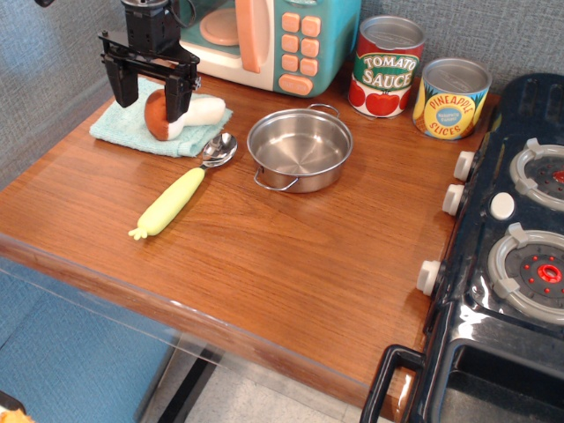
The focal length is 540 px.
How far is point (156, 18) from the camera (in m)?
0.462
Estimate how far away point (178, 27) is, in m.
0.499
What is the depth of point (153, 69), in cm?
49.5
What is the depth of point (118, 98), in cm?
52.2
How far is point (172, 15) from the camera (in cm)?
48.3
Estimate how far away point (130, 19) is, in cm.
46.5
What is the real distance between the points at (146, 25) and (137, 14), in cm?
1.1
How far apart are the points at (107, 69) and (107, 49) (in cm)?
1.9
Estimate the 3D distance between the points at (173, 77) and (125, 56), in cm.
6.4
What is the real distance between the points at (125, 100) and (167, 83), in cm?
6.6
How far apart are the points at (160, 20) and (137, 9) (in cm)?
2.7
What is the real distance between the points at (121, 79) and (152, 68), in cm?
3.7
